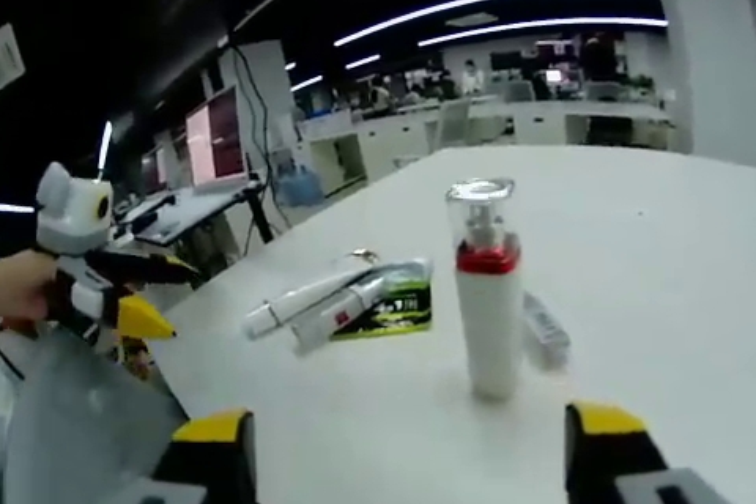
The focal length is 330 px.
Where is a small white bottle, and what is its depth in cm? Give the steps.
Location: (487, 249)
Endpoints: (458, 292), (521, 286)
Size in the image = sqrt((521 - 458)^2 + (292 - 286)^2) = 63 px
Actual size ≈ 4.0 cm
Depth = focal length * actual size / size in the image = 330 * 4.0 / 63 = 21.0 cm
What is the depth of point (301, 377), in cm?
31.1
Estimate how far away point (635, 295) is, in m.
0.300
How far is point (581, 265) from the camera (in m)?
0.375
